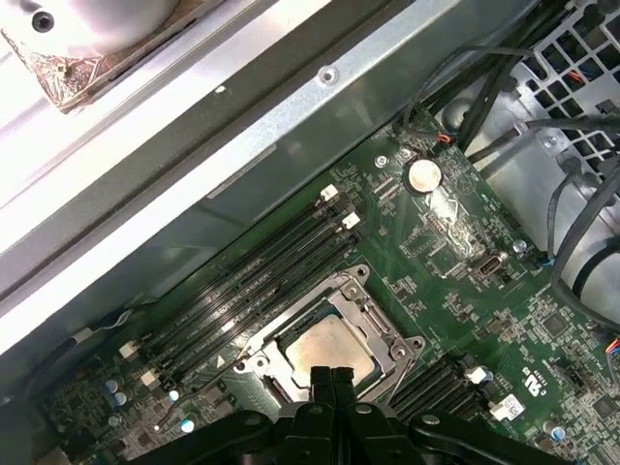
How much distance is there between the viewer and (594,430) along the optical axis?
0.233 m

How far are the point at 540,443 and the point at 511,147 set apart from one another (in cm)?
18.7

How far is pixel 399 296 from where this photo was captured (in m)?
0.237

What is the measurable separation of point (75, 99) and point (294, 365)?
0.229 metres

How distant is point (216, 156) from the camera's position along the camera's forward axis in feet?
0.295

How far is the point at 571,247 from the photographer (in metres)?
0.198

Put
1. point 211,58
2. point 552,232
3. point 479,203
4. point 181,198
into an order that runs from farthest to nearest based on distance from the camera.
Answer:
1. point 211,58
2. point 479,203
3. point 552,232
4. point 181,198

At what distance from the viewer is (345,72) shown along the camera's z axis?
9.1 centimetres

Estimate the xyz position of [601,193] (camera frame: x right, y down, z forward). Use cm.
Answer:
(13.5, -2.0, 17.5)

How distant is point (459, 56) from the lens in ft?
0.728

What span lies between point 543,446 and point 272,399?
0.548ft

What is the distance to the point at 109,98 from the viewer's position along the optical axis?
0.265 meters

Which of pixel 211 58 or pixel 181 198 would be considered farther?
pixel 211 58

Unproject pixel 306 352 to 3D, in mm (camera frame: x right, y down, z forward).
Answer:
(-1, 68, 228)

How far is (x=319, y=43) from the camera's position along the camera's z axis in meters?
0.090

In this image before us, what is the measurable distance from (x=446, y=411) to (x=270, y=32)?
0.274 meters

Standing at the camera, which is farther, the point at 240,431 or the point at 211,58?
the point at 211,58

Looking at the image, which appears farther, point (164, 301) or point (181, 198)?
point (164, 301)

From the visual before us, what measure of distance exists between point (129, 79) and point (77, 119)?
46mm

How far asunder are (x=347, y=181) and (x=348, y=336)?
0.309 ft

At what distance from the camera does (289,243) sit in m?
0.236

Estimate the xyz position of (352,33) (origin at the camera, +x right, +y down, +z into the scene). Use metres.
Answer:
(0.011, -0.049, 0.091)

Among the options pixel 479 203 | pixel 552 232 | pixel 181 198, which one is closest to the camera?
pixel 181 198
